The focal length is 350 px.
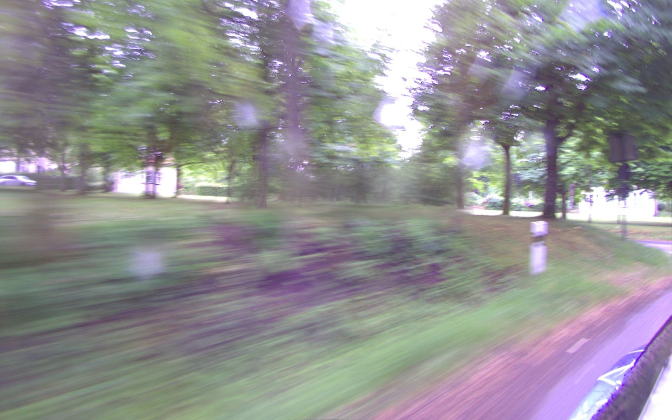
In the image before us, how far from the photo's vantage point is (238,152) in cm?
2293

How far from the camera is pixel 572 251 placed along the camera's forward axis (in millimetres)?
8792

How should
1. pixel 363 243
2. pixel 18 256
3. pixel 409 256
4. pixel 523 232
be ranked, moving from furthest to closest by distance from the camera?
pixel 523 232 → pixel 409 256 → pixel 363 243 → pixel 18 256

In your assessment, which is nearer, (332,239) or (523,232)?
(332,239)

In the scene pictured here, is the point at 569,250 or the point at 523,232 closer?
the point at 569,250

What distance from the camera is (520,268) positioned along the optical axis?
285 inches

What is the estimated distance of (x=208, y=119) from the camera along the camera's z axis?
4967 millimetres

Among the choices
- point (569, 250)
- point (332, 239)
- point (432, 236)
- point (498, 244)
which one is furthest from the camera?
point (569, 250)

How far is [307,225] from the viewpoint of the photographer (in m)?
5.92

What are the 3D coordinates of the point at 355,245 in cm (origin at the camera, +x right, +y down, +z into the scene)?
(44, 70, 641)

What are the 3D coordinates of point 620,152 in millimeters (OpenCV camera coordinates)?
(9582, -1720, 11522)

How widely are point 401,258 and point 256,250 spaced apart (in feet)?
9.30

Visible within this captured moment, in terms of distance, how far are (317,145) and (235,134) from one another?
9.80 metres

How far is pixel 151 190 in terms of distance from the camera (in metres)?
50.0

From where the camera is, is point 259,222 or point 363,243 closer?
point 259,222

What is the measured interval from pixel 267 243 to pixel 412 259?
3060 mm

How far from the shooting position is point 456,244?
298 inches

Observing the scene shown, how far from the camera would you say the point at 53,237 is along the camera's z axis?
12.1ft

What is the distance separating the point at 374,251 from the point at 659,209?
50.9m

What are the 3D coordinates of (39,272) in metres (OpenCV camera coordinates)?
(-2.79, 0.62, 3.32)

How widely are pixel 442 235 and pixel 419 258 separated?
5.03 ft

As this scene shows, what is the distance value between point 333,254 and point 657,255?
1005 cm

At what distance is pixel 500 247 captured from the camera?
823cm
